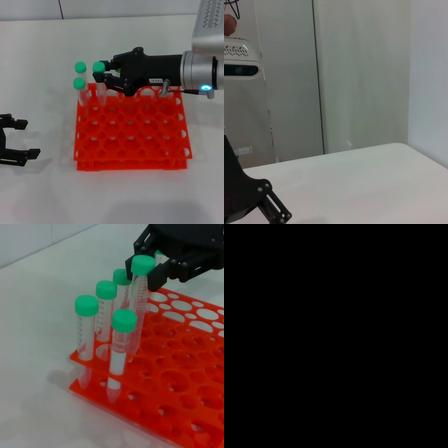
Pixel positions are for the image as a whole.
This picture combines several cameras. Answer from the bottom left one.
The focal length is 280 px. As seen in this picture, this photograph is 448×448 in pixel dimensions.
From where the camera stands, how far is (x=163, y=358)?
0.30 metres

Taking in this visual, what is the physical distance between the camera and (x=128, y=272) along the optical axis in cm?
28.9

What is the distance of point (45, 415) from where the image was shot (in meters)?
0.28

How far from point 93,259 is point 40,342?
0.29 m

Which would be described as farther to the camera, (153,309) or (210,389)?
(153,309)

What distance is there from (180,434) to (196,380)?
56mm

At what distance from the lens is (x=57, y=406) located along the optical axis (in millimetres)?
294

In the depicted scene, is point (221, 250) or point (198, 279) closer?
point (221, 250)

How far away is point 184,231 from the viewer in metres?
0.27

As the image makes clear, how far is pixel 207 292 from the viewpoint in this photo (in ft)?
1.80

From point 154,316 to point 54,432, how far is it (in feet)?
0.62

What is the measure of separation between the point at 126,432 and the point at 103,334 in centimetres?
10.2

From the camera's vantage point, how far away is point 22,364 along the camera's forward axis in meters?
0.34

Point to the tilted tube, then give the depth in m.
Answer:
[137,307], 0.276 m

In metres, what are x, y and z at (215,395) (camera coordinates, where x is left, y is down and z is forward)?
(-0.103, 0.059, 0.286)

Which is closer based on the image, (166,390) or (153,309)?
(166,390)

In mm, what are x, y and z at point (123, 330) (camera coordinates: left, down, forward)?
(-10, -5, 233)

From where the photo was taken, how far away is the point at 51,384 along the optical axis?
1.037 feet
